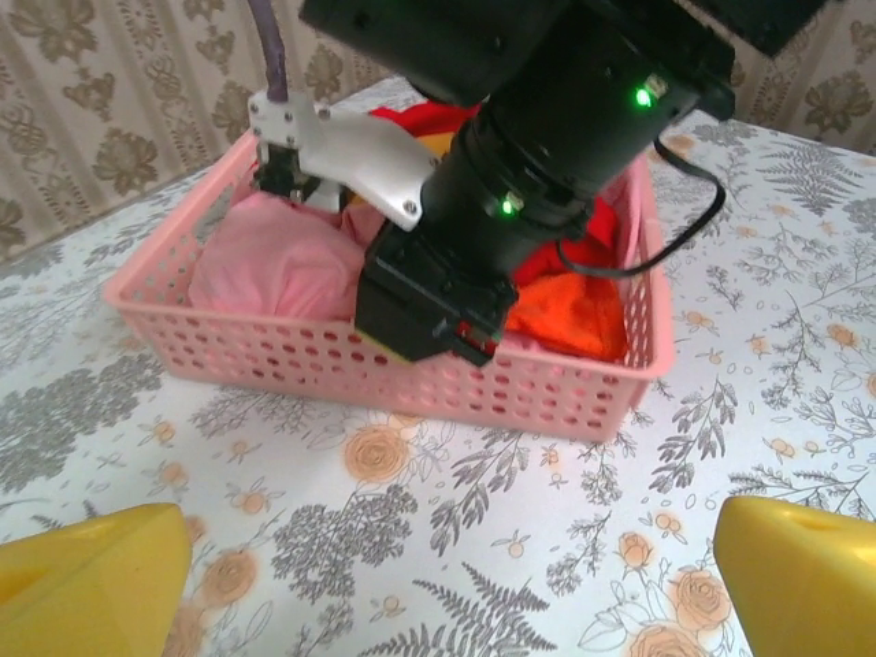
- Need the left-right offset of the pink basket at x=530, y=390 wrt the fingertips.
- right 1.9 inches
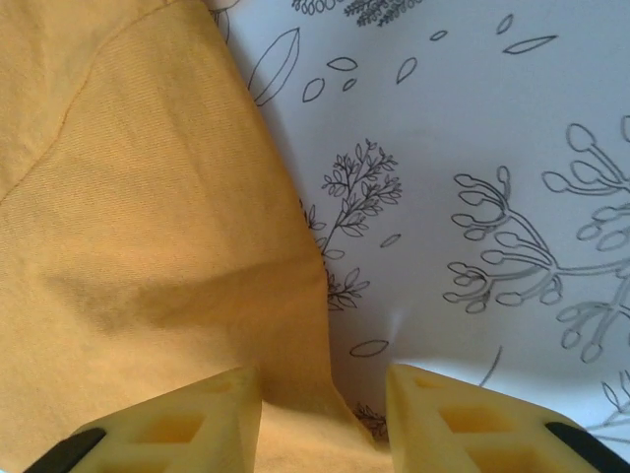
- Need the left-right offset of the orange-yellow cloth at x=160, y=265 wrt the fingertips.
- left 1.9 inches
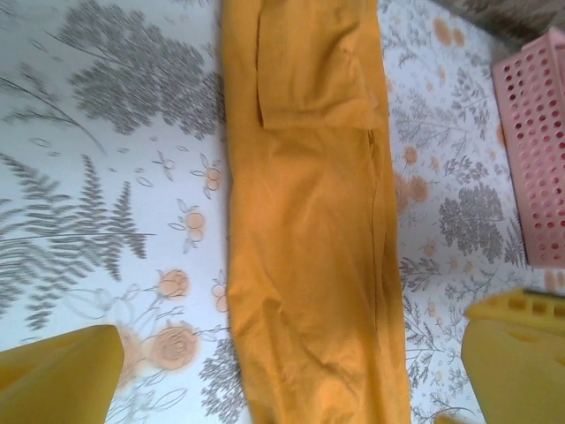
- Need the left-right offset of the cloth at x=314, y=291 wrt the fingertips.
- right 0.8 inches
